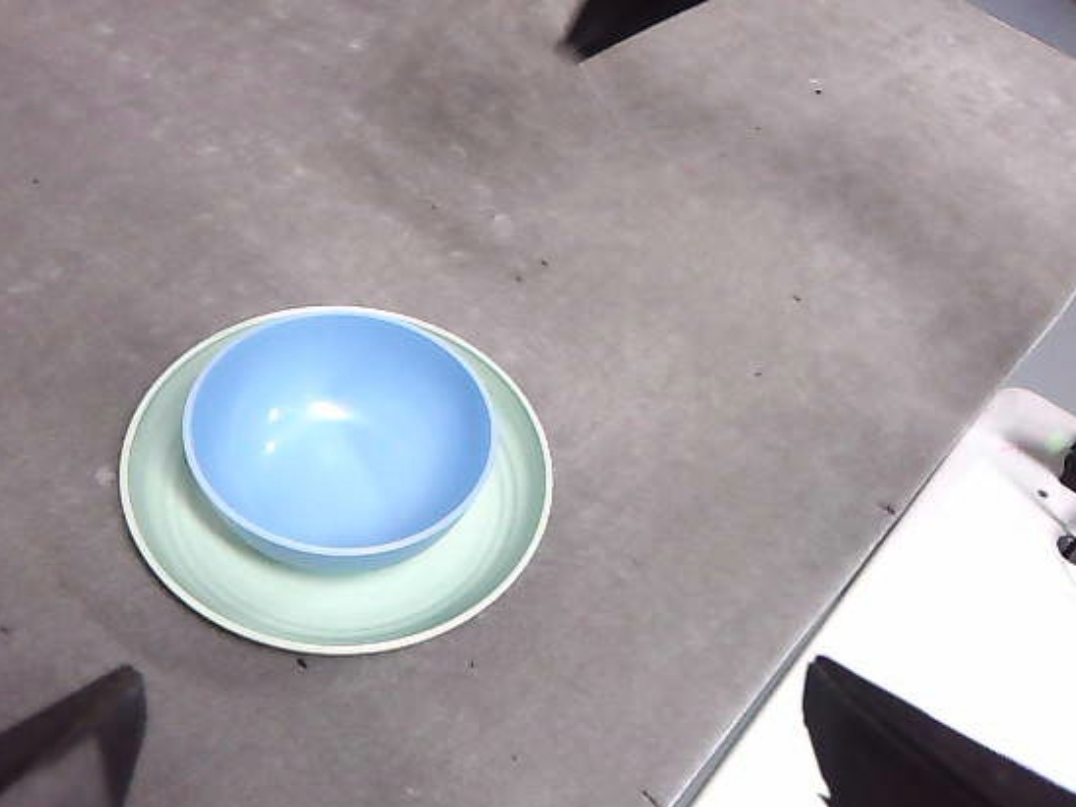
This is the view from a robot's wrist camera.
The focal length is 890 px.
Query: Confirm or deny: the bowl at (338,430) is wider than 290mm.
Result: no
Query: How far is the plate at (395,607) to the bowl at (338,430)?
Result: approx. 10.3cm
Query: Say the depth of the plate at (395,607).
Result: approx. 40.5cm
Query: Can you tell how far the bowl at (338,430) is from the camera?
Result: approx. 45.5cm
